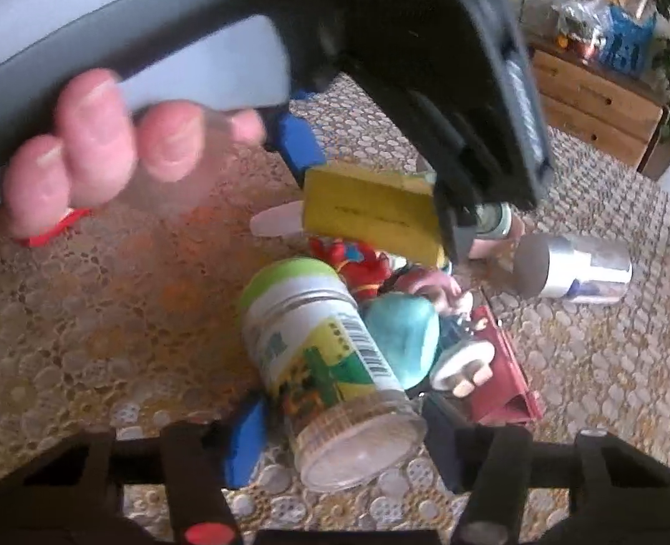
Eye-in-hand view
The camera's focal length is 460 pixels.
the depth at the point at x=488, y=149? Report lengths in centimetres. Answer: 11.7 centimetres
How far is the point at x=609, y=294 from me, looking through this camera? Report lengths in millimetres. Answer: 240 millimetres
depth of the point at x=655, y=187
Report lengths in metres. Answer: 0.471 metres
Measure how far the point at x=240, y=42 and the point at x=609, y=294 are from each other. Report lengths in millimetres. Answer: 241 millimetres
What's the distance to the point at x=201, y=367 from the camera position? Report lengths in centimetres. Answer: 18.4 centimetres
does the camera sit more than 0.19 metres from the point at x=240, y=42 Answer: nope
